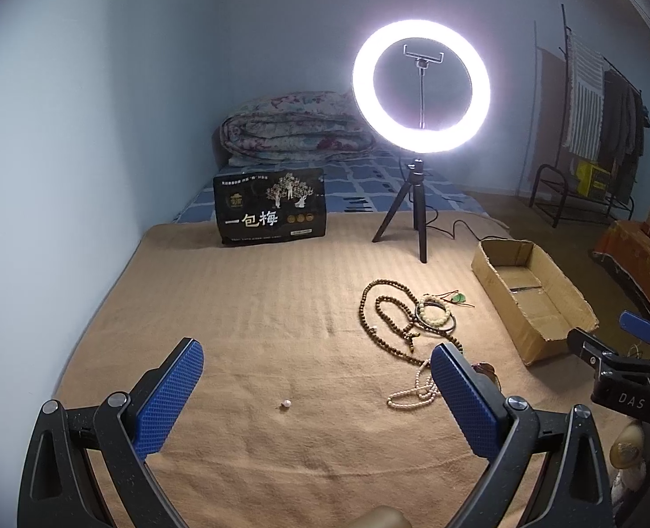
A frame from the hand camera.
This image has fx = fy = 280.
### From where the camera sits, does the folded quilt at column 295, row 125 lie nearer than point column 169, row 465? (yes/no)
No.

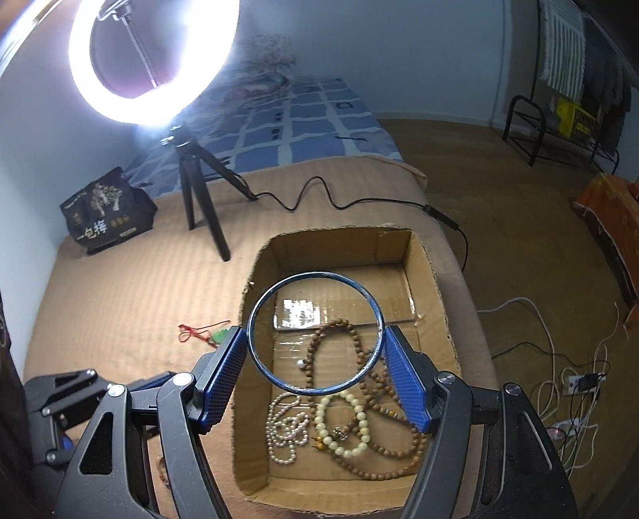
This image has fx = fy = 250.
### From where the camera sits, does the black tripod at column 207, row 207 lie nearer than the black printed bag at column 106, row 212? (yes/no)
Yes.

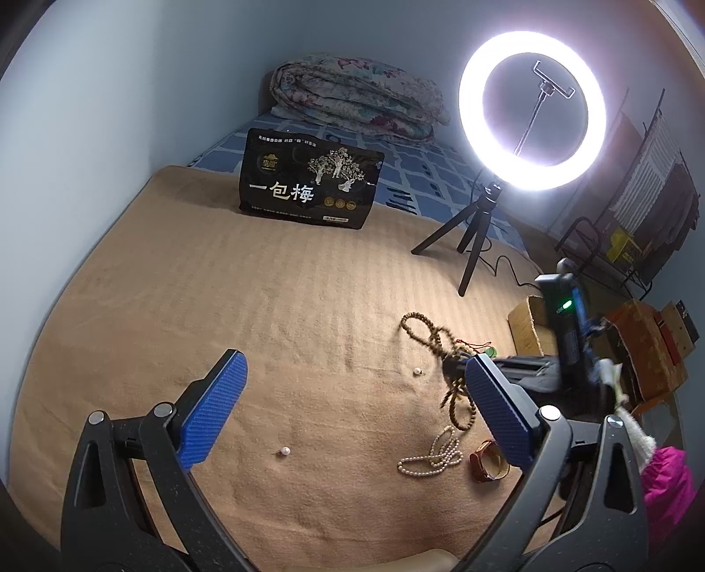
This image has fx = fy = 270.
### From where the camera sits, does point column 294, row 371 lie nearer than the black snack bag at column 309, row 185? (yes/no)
Yes.

